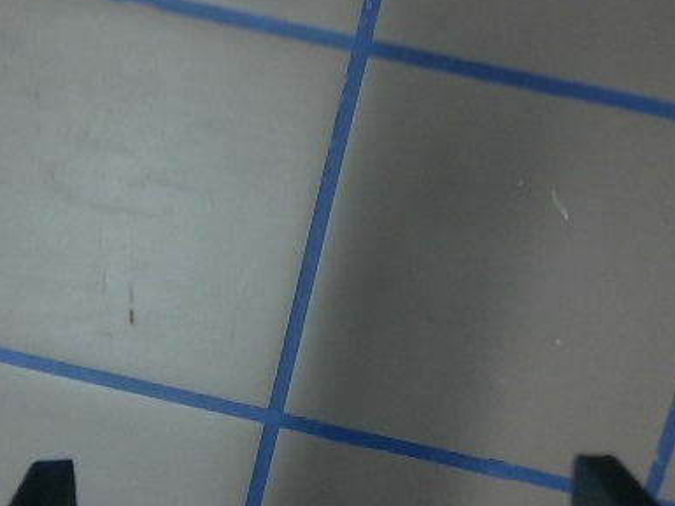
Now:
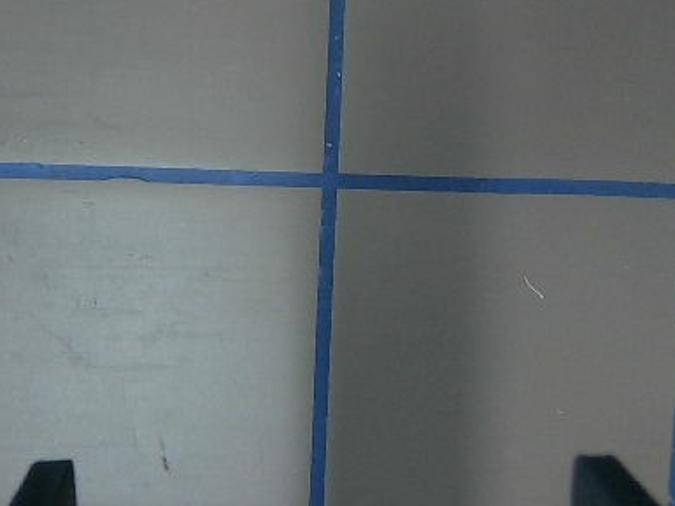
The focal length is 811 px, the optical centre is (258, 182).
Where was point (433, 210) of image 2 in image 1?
[469, 100]
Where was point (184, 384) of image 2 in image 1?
[166, 236]
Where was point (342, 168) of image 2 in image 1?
[378, 34]
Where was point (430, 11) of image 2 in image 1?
out of view
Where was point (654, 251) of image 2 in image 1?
out of view
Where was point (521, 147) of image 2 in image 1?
[580, 48]
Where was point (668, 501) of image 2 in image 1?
[654, 461]
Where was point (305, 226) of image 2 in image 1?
[326, 91]
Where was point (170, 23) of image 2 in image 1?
out of view
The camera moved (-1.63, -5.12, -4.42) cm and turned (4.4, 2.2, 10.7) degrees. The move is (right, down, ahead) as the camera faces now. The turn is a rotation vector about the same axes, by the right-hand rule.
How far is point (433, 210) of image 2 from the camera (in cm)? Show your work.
Match in image 1: (469, 100)
Lens distortion: small
Corrected for the turn = (469, 100) rotated by (-4.4, -2.2, -10.7) degrees = (422, 128)
Parallax in y = 128 − 210 = -82 px
Pixels from centre = 128 − 182 = -54 px
Depth = (focal length × move down − pixels from centre × move ahead) ÷ parallax = (811 × (-5.12) − (-54) × (-4.42)) ÷ (-82) = (-4152.32 − 238.68) ÷ (-82) = -4391 ÷ (-82) = 53.5 cm
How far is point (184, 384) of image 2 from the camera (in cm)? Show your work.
Match in image 1: (166, 236)
Lens distortion: small
Corrected for the turn = (166, 236) rotated by (-4.4, -2.2, -10.7) degrees = (151, 318)
Parallax in y = 318 − 384 = -66 px
Pixels from centre = 318 − 182 = 136 px
Depth = (focal length × move down − pixels from centre × move ahead) ÷ parallax = (811 × (-5.12) − 136 × (-4.42)) ÷ (-66) = (-4152.32 − (-601.12)) ÷ (-66) = -3551.2 ÷ (-66) = 53.8 cm
